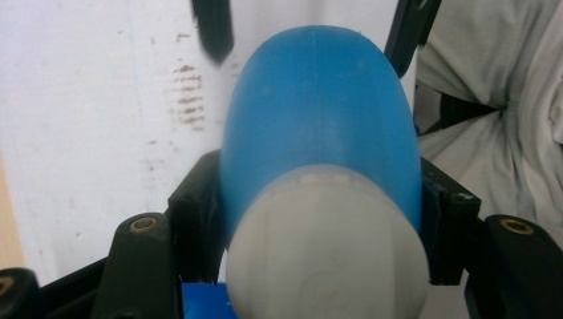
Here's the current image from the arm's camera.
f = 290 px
**Question:** What's the camera's distance to the spot at (76, 63)?
**Answer:** 0.33m

**Question:** How do the spot at (486, 126) and the spot at (116, 75) compare, which is closer to the camera?
**Answer:** The spot at (116, 75)

**Question:** Report the depth value at the spot at (385, 164).
**Answer:** 0.08m

